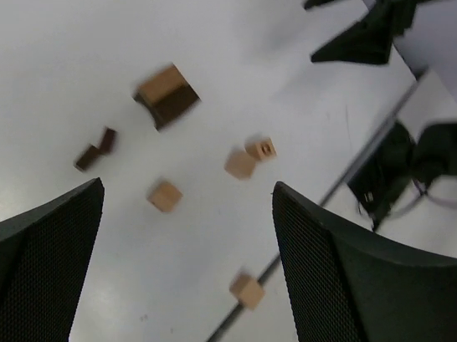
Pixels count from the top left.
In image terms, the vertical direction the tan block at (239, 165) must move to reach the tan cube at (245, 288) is down.
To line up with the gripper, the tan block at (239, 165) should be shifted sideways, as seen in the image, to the left.
